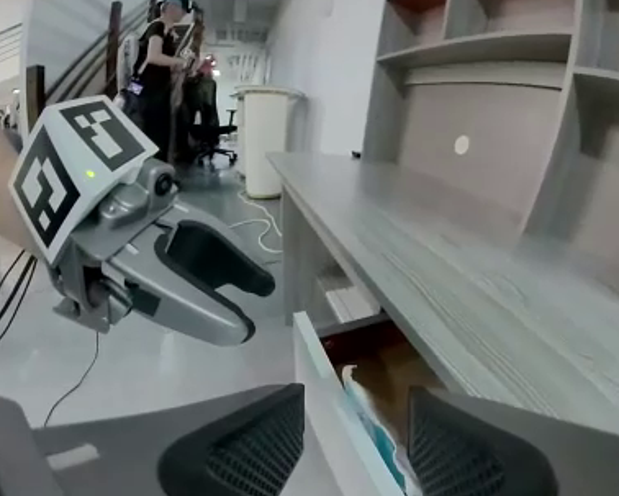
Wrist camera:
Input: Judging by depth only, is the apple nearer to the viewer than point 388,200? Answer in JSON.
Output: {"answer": null}
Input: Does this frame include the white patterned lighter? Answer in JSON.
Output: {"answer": false}
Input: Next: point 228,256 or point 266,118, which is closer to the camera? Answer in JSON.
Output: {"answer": "point 228,256"}
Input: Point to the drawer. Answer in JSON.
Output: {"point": [325, 380]}
